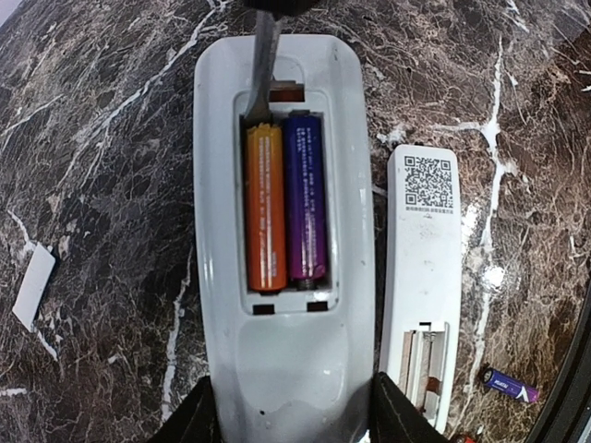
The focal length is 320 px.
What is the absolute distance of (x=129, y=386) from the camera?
0.515 ft

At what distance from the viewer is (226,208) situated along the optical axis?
75 mm

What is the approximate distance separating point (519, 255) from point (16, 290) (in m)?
0.346

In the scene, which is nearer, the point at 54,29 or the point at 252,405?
the point at 252,405

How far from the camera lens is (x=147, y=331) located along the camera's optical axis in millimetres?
163

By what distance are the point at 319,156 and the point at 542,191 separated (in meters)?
0.176

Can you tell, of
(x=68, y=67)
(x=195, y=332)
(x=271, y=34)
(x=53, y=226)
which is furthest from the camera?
(x=68, y=67)

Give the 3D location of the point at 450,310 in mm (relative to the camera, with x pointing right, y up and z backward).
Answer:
(77, -41, -132)

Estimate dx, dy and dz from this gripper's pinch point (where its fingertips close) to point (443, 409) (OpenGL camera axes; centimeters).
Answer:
(7.3, -3.6, -3.0)

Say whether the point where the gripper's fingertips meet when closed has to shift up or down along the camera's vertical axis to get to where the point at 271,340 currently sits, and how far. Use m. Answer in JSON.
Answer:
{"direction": "up", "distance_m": 0.025}

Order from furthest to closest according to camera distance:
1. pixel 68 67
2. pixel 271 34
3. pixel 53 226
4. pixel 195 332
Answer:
1. pixel 68 67
2. pixel 53 226
3. pixel 195 332
4. pixel 271 34

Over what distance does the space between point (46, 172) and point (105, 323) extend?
4.97 inches

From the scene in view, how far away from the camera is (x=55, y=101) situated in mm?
205

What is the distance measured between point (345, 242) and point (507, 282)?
137mm

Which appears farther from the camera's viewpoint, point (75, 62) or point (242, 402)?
point (75, 62)

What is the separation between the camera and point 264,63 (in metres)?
0.067

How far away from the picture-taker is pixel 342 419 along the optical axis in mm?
76

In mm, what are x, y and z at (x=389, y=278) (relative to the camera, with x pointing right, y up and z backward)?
(48, -26, -142)

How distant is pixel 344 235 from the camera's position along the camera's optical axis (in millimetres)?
77

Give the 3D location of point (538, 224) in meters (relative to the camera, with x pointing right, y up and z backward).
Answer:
(0.157, -0.001, -0.154)

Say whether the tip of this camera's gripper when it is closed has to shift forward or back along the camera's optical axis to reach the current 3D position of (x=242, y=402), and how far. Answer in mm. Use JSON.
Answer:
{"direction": "back", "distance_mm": 18}

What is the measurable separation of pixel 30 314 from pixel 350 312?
8.79 inches

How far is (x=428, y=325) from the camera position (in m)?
0.135

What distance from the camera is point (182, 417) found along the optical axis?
6.6 cm

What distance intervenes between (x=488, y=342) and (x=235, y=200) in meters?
0.161

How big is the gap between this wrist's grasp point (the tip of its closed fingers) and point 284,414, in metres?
0.018
